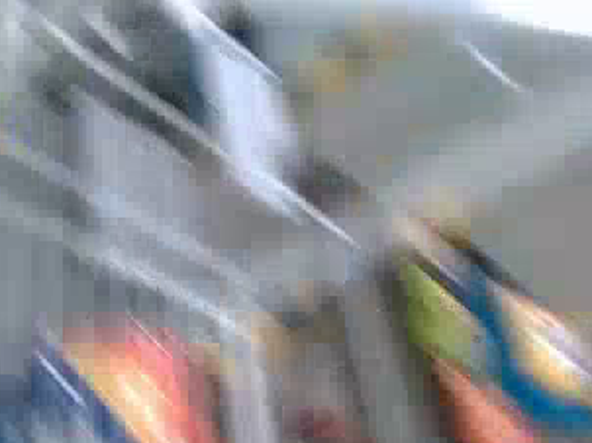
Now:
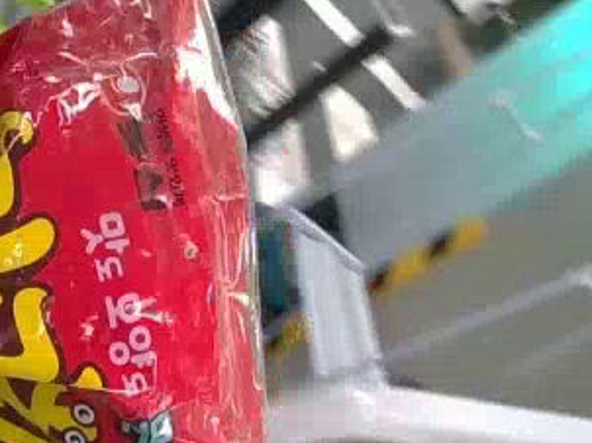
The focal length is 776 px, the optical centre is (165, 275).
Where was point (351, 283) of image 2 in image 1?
[263, 86]
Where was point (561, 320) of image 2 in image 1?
[456, 99]
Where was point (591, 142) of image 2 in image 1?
out of view
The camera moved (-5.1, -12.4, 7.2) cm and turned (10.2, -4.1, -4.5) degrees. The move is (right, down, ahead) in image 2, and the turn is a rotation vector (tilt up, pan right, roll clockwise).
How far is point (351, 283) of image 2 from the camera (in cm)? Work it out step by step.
Match in image 1: (263, 86)
Lens distortion: small
Without the rotation = (263, 86) rotated by (-10.2, 4.1, 4.5) degrees = (326, 236)
Shift in y = 236 − 283 = -47 px
Pixels from centre = 236 − 275 = -39 px
Depth = (focal length × move down − pixels from centre × move ahead) ÷ shift = (776 × (-12.4) − (-39) × 7.2) ÷ (-47) = (-9622.4 − (-280.8)) ÷ (-47) = -9341.6 ÷ (-47) = 198.8 cm
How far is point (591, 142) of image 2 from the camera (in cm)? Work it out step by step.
Match in image 1: out of view, so can't triangulate
Depth ≈ 173.7 cm
